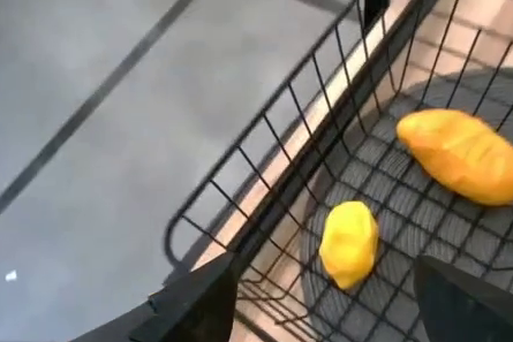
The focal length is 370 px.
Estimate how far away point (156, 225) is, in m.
1.339
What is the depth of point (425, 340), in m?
0.296
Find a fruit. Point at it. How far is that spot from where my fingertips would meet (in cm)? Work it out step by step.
Where the fingertips would meet: pixel (334, 273), depth ≈ 11.0 cm
Fruit: pixel (349, 241), depth ≈ 29.1 cm
Forward = object depth − fingertip depth = 29.1 − 11.0 = 18.1 cm
Right of the fingertips ≈ 2.9 cm
Down from the fingertips ≈ 0.7 cm
Distance = √(forward² + right² + down²) = √(18.1² + 2.9² + 0.7²) = 18.3 cm
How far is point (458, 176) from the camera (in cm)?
30.2
